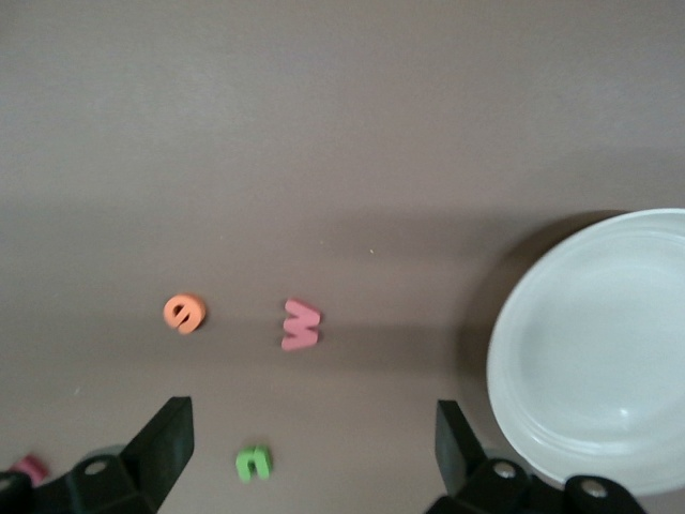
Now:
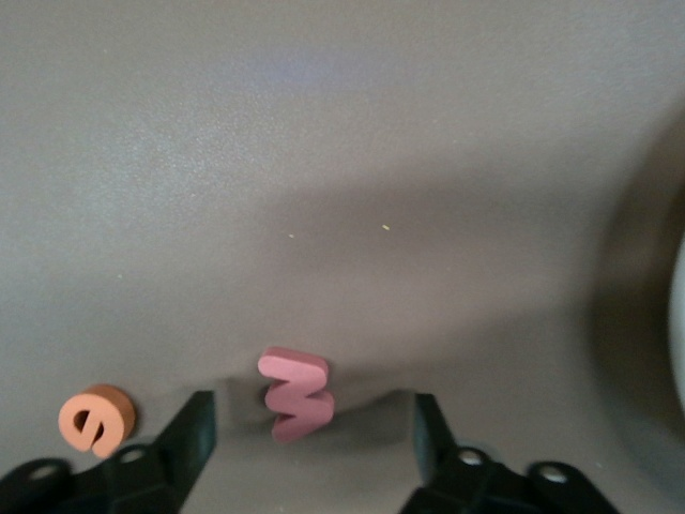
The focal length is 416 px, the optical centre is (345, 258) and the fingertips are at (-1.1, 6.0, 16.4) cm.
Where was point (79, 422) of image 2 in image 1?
[176, 311]
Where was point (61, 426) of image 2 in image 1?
[165, 310]
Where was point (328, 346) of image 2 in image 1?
[324, 304]
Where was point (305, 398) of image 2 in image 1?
[305, 328]
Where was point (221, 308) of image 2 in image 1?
[272, 269]
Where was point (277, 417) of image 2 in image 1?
[285, 335]
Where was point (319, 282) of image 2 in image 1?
[329, 269]
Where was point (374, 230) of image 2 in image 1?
[365, 251]
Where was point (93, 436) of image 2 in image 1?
[181, 320]
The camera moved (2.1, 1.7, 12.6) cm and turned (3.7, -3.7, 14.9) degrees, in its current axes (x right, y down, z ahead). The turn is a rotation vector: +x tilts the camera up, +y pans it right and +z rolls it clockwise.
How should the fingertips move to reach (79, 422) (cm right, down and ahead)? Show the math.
In image 1: (176, 311)
Lens distortion: small
Without the rotation = (176, 311) rotated by (-3.7, 3.7, -14.9) degrees = (227, 375)
Disparity in x = 227 - 79 = 148 px
Pixels from centre = 227 - 345 = -118 px
Depth = (focal length * move right - pixels from centre * move ahead) / disparity = (416 * 2.1 - (-118) * 12.6) / 148 = (873.6 - (-1486.8)) / 148 = 2360.4 / 148 = 15.9 cm
Right of the camera = (x - centre x) * depth / focal length = (79 - 345) * 15.9 / 416 = -10.2 cm
Down from the camera = (y - centre y) * depth / focal length = (422 - 258) * 15.9 / 416 = 6.3 cm
Offset = (right, down, depth) - fingertips = (-10.2, 6.3, 15.9) - (-1.1, 6.0, 16.4) = (-9.1, 0.3, -0.5) cm
Between the fingers? no
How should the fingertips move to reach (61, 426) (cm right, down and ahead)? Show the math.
In image 1: (165, 310)
Lens distortion: small
Without the rotation = (165, 310) rotated by (-3.7, 3.7, -14.9) degrees = (216, 377)
Disparity in x = 216 - 61 = 155 px
Pixels from centre = 216 - 345 = -129 px
Depth = (focal length * move right - pixels from centre * move ahead) / disparity = (416 * 2.1 - (-129) * 12.6) / 155 = (873.6 - (-1625.4)) / 155 = 2499 / 155 = 16.1 cm
Right of the camera = (x - centre x) * depth / focal length = (61 - 345) * 16.1 / 416 = -11.0 cm
Down from the camera = (y - centre y) * depth / focal length = (426 - 258) * 16.1 / 416 = 6.5 cm
Offset = (right, down, depth) - fingertips = (-11.0, 6.5, 16.1) - (-1.1, 6.0, 16.4) = (-9.9, 0.5, -0.3) cm
Between the fingers? no
